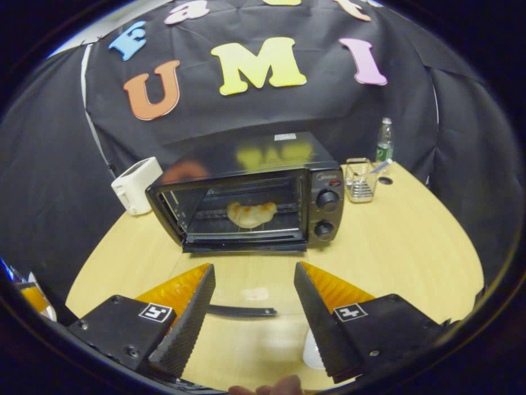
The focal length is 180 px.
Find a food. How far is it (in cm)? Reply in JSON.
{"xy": [248, 216], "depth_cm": 35.7}
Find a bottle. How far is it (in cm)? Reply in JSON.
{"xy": [385, 146], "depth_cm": 46.5}
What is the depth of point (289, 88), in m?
0.596
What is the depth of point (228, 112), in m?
0.664
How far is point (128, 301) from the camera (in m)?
0.064
